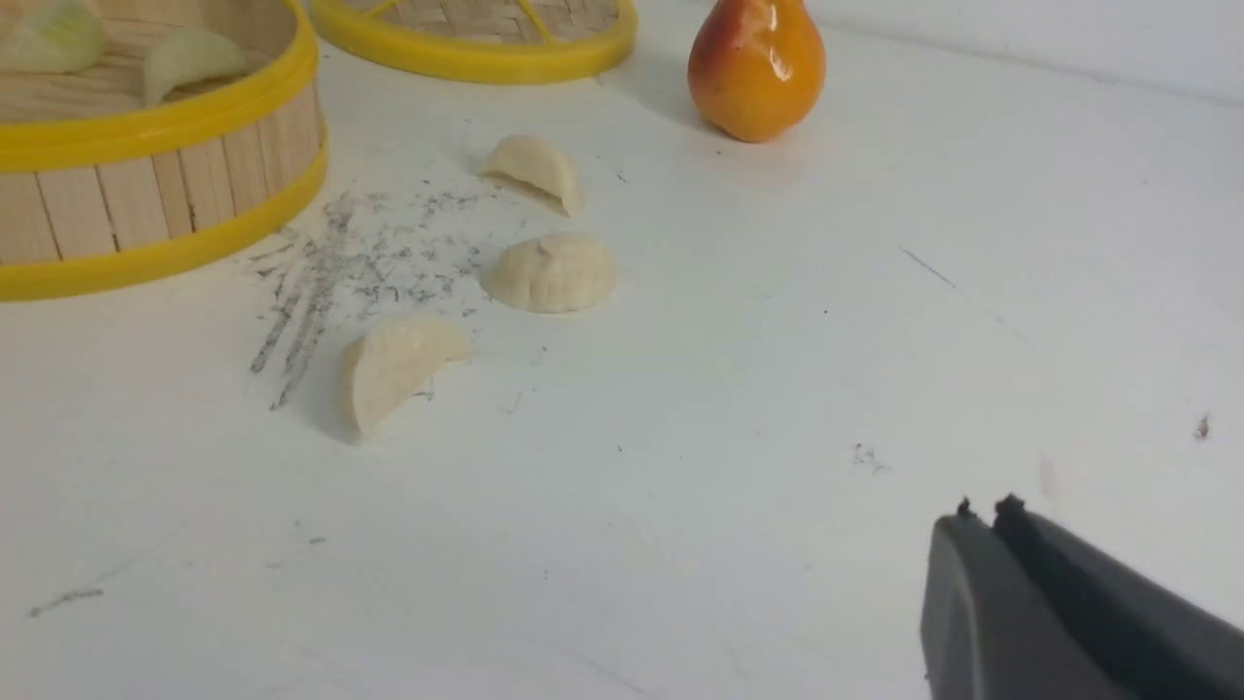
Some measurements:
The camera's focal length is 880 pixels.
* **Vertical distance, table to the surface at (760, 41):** 61 millimeters
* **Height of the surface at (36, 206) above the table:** 38 millimeters
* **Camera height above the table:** 217 millimeters
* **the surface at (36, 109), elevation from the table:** 29 millimeters
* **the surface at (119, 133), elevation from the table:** 61 millimeters
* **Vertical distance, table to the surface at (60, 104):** 29 millimeters
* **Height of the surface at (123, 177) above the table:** 45 millimeters
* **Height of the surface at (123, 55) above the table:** 31 millimeters
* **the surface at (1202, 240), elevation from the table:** 0 millimeters
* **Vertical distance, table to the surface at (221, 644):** 0 millimeters
